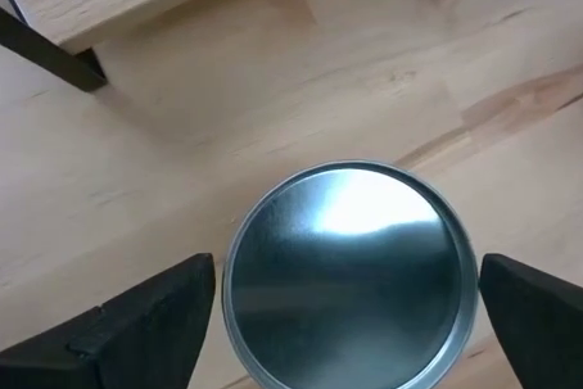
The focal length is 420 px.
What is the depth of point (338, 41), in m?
0.207
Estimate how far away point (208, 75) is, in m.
0.200
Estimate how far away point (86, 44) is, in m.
0.159
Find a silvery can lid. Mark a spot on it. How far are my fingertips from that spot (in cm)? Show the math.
Where the fingertips would meet: pixel (350, 271), depth ~ 11.0 cm
Silvery can lid: pixel (347, 286), depth ~ 10.9 cm
Forward = object depth - fingertip depth = 10.9 - 11.0 = -0.1 cm
Right of the fingertips ~ -0.1 cm
Down from the fingertips ~ 0.4 cm
Total distance = sqrt(forward**2 + right**2 + down**2) = sqrt((-0.1)**2 + (-0.1)**2 + 0.4**2) = 0.4 cm
